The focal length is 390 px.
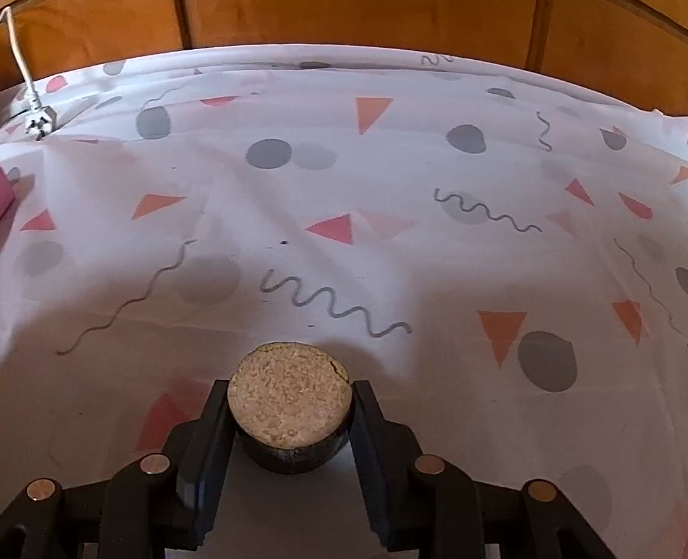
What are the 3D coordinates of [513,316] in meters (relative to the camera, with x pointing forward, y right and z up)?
(0.162, 0.077, -0.016)

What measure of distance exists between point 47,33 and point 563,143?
0.57 m

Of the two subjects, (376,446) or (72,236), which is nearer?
(376,446)

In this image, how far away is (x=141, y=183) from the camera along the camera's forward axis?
21.4 centimetres

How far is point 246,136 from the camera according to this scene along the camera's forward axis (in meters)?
0.25

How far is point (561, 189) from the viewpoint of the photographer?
235mm

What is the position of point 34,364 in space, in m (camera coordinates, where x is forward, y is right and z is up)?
(0.123, -0.131, -0.036)

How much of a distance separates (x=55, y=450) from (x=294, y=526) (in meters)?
0.09

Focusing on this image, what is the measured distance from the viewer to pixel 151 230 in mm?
187

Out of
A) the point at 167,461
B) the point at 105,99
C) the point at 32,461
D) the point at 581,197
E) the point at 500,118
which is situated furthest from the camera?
the point at 105,99

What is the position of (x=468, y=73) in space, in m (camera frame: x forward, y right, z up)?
(0.342, 0.133, 0.208)

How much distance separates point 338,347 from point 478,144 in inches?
7.50

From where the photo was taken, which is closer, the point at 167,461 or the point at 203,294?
the point at 167,461

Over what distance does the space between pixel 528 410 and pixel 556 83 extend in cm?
37.7

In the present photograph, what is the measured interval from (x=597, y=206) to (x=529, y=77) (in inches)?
7.86

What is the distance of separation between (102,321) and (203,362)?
53 mm

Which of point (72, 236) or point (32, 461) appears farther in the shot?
point (72, 236)

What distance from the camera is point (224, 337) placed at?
0.481 ft

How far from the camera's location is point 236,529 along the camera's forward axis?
0.318ft

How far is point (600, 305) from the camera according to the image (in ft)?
0.55

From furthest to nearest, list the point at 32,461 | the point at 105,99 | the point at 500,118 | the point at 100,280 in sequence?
the point at 105,99, the point at 500,118, the point at 100,280, the point at 32,461

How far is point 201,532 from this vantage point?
0.204ft

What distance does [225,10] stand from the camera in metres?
0.32
